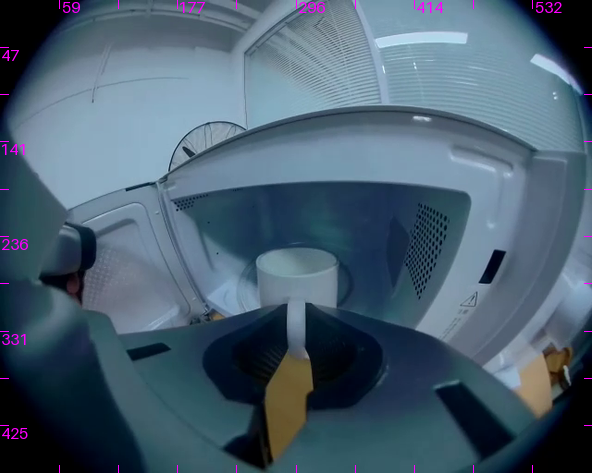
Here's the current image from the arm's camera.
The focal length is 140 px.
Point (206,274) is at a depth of 216 millimeters.
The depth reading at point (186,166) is 109 millimeters.
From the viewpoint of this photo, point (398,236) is 167 millimeters away.
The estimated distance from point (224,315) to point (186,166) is 229 millimeters.
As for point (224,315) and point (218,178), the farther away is point (224,315).
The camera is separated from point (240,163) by 82 millimeters.
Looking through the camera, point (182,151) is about 712 millimeters away.
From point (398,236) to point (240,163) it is 200 millimeters.
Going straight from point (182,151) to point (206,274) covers 1035 millimeters.
